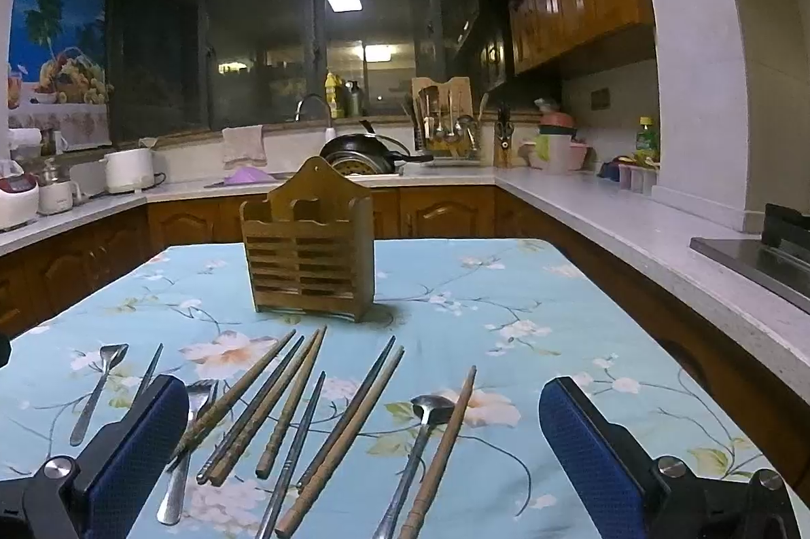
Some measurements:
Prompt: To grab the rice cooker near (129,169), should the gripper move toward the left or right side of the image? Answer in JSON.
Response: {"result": "left"}

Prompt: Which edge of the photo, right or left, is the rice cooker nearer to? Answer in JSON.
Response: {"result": "left"}

